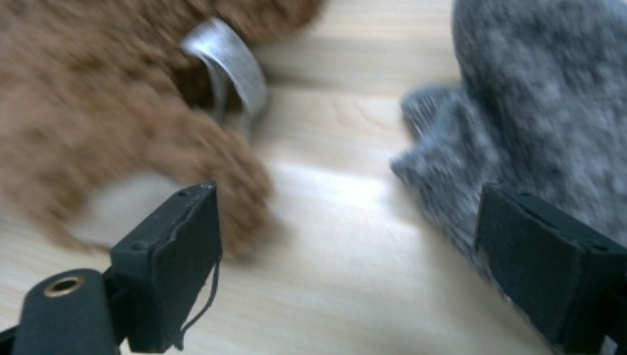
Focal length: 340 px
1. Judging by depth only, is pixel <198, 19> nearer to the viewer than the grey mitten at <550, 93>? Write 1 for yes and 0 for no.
0
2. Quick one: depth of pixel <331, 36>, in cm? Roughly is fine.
25
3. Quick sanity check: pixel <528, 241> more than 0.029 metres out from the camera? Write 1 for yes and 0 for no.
1
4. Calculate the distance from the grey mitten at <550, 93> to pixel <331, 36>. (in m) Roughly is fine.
0.16
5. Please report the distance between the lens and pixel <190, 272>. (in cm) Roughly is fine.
8
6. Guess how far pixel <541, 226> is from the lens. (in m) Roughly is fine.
0.07
